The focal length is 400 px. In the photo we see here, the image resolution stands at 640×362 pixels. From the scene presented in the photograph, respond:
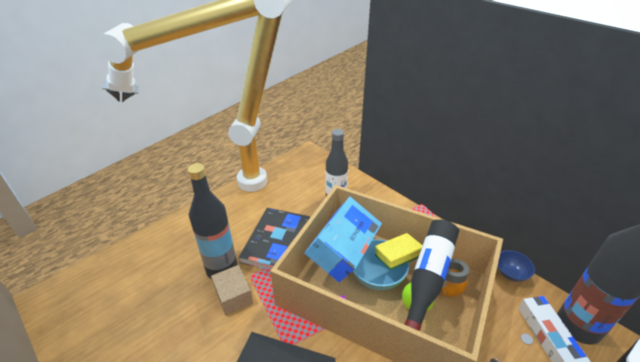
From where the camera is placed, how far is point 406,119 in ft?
4.533

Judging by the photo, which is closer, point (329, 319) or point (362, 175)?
point (329, 319)

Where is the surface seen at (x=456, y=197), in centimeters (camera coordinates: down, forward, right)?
(5.6, 137.4, 47.4)

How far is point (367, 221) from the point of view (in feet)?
2.904

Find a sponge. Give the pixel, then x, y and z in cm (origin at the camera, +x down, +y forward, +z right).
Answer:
(398, 251), at (15.3, 85.9, 17.0)

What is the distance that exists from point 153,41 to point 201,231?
0.431 metres

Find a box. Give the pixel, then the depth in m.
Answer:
(232, 289), 0.836 m

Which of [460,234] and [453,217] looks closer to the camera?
[460,234]

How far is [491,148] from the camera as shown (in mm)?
1187

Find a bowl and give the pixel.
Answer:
(515, 266)

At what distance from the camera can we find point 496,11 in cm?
100.4

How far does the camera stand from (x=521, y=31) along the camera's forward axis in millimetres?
981

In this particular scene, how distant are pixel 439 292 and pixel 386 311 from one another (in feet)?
0.470

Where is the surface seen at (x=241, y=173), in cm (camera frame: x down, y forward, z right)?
(-2.3, 117.1, -23.2)

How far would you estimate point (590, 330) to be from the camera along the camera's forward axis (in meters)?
0.766

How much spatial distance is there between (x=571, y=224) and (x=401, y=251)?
0.586 metres

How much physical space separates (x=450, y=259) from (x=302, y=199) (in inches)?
18.71

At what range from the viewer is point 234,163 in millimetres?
2756

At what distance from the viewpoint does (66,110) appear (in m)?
2.383

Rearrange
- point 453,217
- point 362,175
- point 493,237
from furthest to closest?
point 453,217, point 362,175, point 493,237
